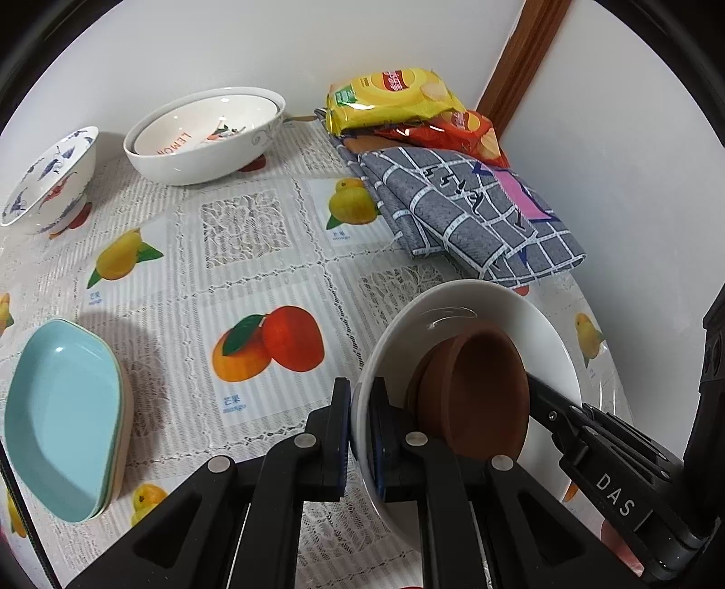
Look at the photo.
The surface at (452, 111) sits 28 cm from the camera.
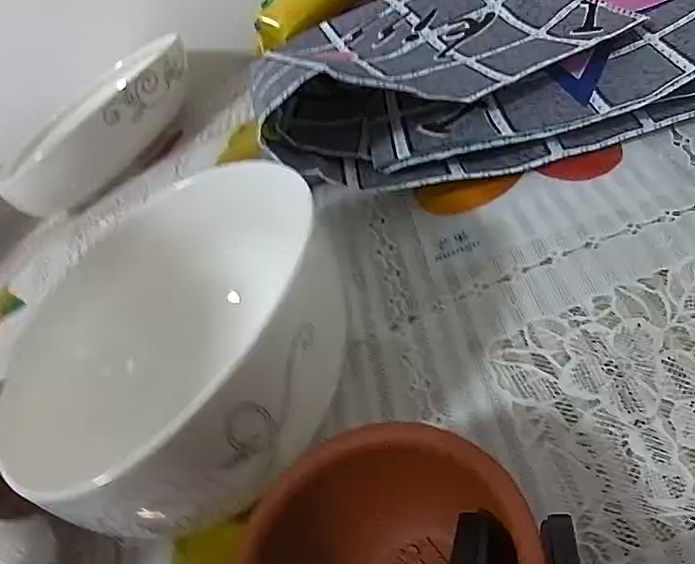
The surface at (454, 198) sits 22 cm from the camera.
